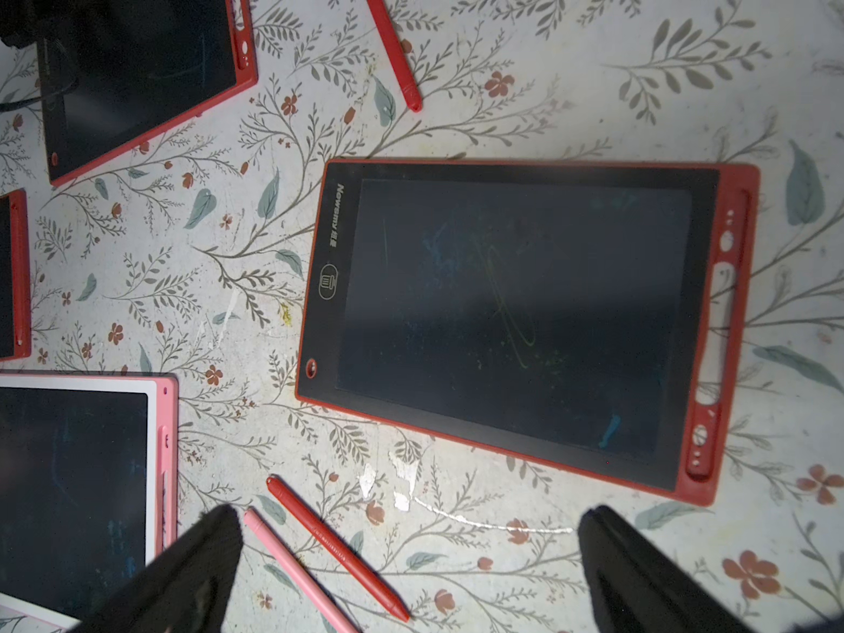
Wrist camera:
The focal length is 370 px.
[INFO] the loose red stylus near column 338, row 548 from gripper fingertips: 152 millimetres
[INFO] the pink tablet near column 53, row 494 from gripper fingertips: 368 millimetres
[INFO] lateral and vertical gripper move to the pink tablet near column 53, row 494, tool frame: 298 millimetres to the left, 165 millimetres down
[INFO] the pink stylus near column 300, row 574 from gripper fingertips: 178 millimetres
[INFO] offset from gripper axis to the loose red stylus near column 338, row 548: 48 millimetres to the left, 124 millimetres down
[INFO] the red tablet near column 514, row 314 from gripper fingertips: 121 millimetres
